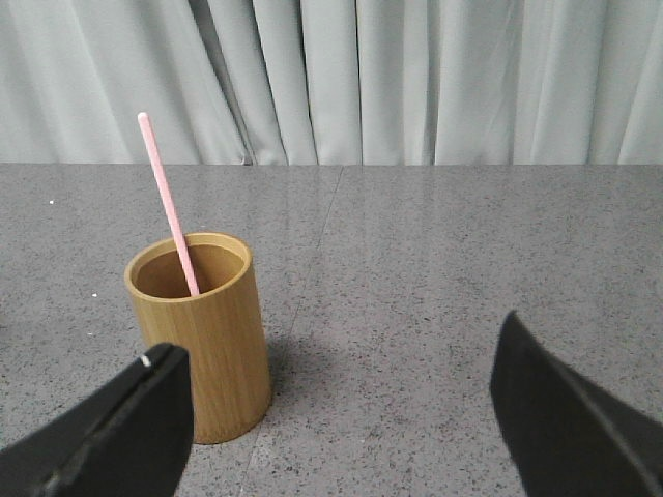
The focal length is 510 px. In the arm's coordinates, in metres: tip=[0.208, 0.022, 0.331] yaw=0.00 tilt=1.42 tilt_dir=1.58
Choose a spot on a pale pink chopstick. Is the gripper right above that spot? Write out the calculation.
Pale pink chopstick: pixel (167, 202)
Spot straight below the gripper: below the image
Gap right in the image ~ -0.122 m
Gap up in the image ~ 0.236 m
Image right, in the arm's axes = (cos(yaw), sin(yaw)) = (cos(0.00), sin(0.00)) = (1.000, 0.000)
Image up, in the arm's axes = (-sin(yaw), cos(yaw)) = (0.000, 1.000)
Move = gap right * image right + gap up * image up = -0.122 * (1.000, 0.000) + 0.236 * (0.000, 1.000) = (-0.122, 0.236) m
Target = tip + move = (0.208, 0.022) + (-0.122, 0.236) = (0.086, 0.258) m
Length of the move = sqrt((-0.122)**2 + 0.236**2) = 0.266 m
Lined up (within 0.02 m)? 0.266 >= 0.02, so no
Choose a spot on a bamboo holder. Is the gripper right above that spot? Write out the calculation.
Bamboo holder: pixel (202, 333)
Spot straight below the gripper: below the image
Gap right in the image ~ -0.093 m
Gap up in the image ~ 0.161 m
Image right, in the arm's axes = (cos(yaw), sin(yaw)) = (cos(0.00), sin(0.00)) = (1.000, 0.000)
Image up, in the arm's axes = (-sin(yaw), cos(yaw)) = (0.000, 1.000)
Move = gap right * image right + gap up * image up = -0.093 * (1.000, 0.000) + 0.161 * (0.000, 1.000) = (-0.093, 0.161) m
Target = tip + move = (0.208, 0.022) + (-0.093, 0.161) = (0.115, 0.183) m
Length of the move = sqrt((-0.093)**2 + 0.161**2) = 0.186 m
Lined up (within 0.02 m)? 0.186 >= 0.02, so no
